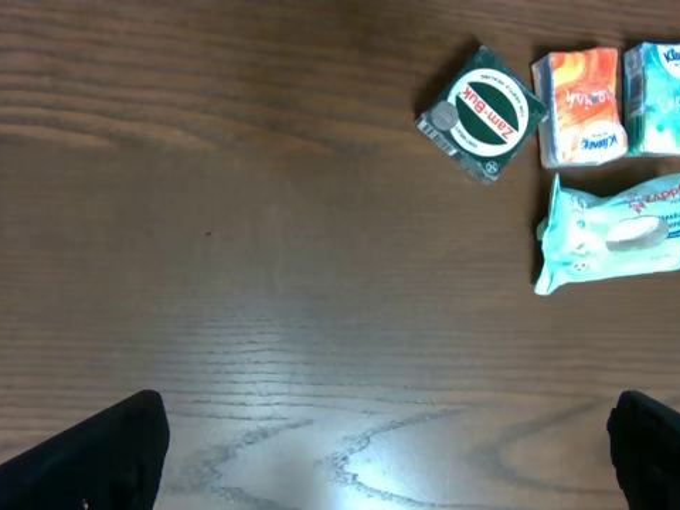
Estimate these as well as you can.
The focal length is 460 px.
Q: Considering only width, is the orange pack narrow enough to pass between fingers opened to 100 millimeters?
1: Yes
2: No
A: 1
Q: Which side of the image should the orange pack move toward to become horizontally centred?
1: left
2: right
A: 1
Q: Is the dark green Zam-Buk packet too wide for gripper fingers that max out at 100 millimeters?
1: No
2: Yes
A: 1
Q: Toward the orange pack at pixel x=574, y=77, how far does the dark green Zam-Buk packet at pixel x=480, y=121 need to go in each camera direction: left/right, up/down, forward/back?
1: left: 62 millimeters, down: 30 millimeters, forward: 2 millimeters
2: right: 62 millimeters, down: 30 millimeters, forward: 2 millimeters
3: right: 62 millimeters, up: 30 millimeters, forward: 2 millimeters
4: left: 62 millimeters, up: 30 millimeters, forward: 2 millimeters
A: 3
